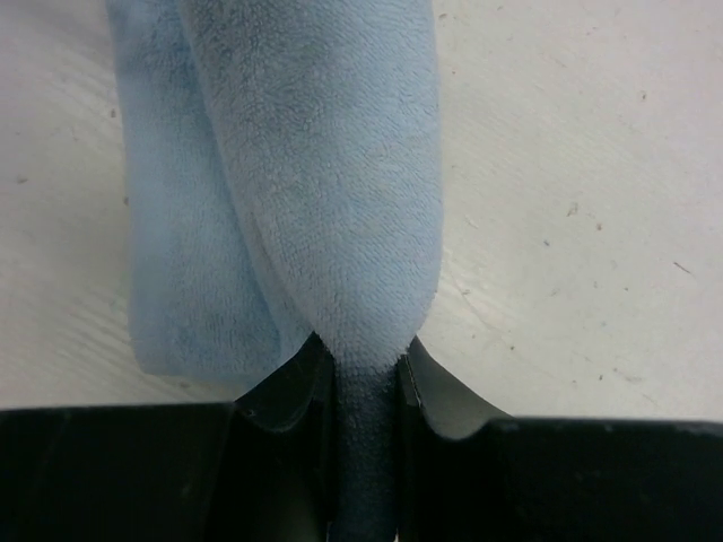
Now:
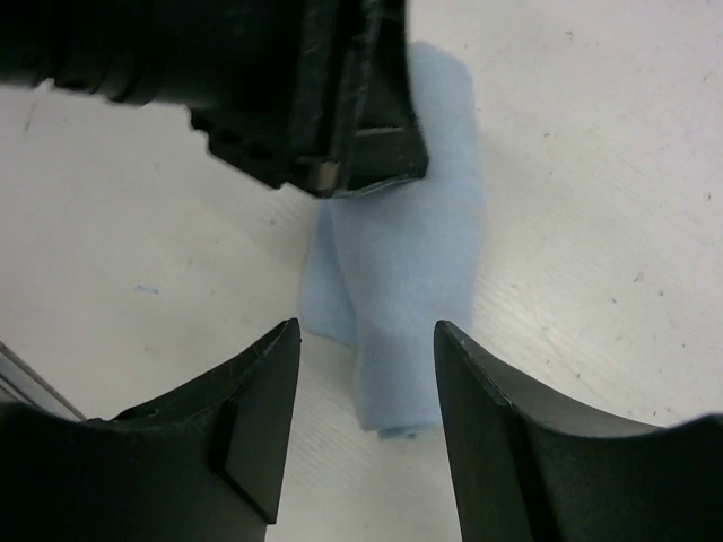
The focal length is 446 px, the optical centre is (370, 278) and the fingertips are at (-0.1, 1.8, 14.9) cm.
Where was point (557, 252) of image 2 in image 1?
[473, 185]
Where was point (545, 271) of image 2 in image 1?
[458, 213]
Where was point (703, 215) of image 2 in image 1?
[639, 120]
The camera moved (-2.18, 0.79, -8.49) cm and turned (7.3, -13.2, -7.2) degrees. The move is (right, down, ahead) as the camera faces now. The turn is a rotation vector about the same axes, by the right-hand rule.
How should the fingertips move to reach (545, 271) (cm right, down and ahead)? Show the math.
In image 1: (458, 213)
Lens distortion: small
Corrected for the turn = (458, 213) rotated by (-7.3, 13.2, 7.2) degrees = (575, 287)
Disparity in x = 575 - 545 = 30 px
Pixels from centre = 575 - 370 = 205 px
Depth = (focal length · move right - pixels from centre · move ahead) / disparity = (446 · (-2.18) - 205 · (-8.49)) / 30 = (-972.28 - (-1740.45)) / 30 = 768.17 / 30 = 25.6 cm
Right of the camera = (x - centre x) · depth / focal length = (545 - 370) · 25.6 / 446 = 10.0 cm
Down from the camera = (y - centre y) · depth / focal length = (271 - 278) · 25.6 / 446 = -0.4 cm
From the fingertips = (right, down, depth) - fingertips = (10.0, -0.4, 25.6) - (-0.1, 1.8, 14.9) = (10.1, -2.2, 10.7) cm
Between the fingers? no
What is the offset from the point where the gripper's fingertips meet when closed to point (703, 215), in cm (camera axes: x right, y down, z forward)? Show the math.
In image 1: (639, 120)
Lens distortion: small
Corrected for the turn = (639, 120) rotated by (-7.3, 13.2, 7.2) degrees = (810, 204)
Disparity in x = 810 - 703 = 107 px
Pixels from centre = 810 - 370 = 440 px
Depth = (focal length · move right - pixels from centre · move ahead) / disparity = (446 · (-2.18) - 440 · (-8.49)) / 107 = (-972.28 - (-3735.6)) / 107 = 2763.32 / 107 = 25.8 cm
Right of the camera ≈ 19.5 cm
Down from the camera ≈ -3.7 cm
From the fingertips = (right, down, depth) - fingertips = (19.5, -3.7, 25.8) - (-0.1, 1.8, 14.9) = (19.6, -5.5, 10.9) cm
Between the fingers? no
